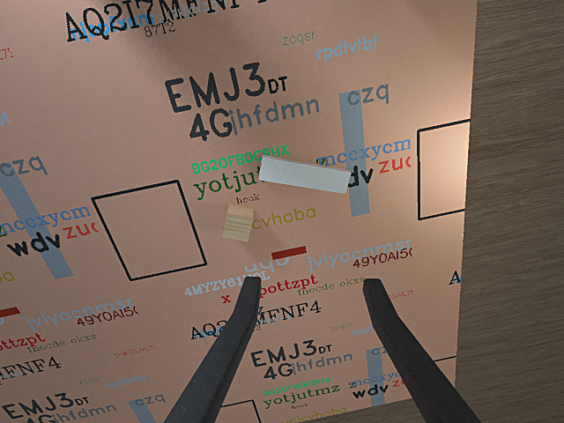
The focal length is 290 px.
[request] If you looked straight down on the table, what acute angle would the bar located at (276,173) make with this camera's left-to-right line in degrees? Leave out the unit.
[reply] 11
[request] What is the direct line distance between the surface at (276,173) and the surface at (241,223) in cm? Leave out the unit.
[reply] 7
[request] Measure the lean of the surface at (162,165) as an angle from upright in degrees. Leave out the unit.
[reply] 90
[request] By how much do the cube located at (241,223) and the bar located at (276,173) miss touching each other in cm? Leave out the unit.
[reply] 4
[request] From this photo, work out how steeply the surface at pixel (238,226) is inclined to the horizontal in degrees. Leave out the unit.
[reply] 0
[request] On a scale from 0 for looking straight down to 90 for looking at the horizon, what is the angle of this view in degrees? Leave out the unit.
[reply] 23
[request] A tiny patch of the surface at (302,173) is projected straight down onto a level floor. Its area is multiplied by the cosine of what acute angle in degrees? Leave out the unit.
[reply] 0
